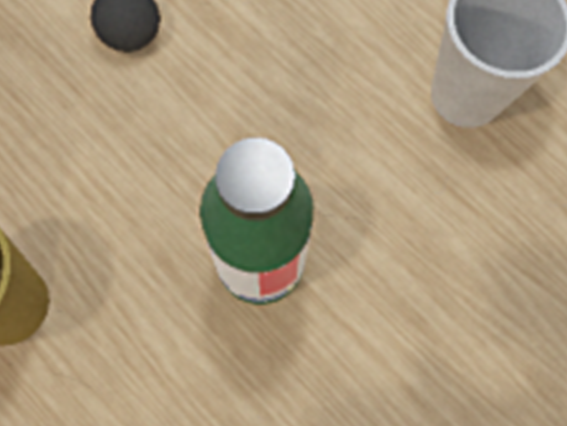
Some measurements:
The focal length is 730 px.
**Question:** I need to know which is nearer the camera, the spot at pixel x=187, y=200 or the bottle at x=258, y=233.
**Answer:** the bottle at x=258, y=233

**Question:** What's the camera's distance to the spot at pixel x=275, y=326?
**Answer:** 16.9 inches

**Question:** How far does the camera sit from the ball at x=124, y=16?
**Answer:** 17.2 inches

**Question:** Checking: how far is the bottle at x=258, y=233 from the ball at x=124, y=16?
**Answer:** 7.9 inches

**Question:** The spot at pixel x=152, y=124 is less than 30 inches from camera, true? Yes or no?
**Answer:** yes

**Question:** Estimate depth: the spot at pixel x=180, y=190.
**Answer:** 17.7 inches

